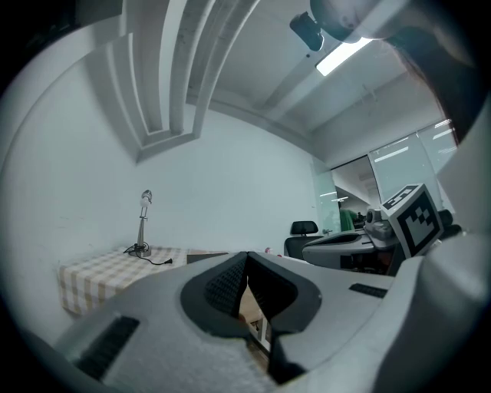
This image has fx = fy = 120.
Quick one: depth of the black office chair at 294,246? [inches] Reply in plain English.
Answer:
From where the picture was taken, the black office chair at 294,246 is about 51.4in away.
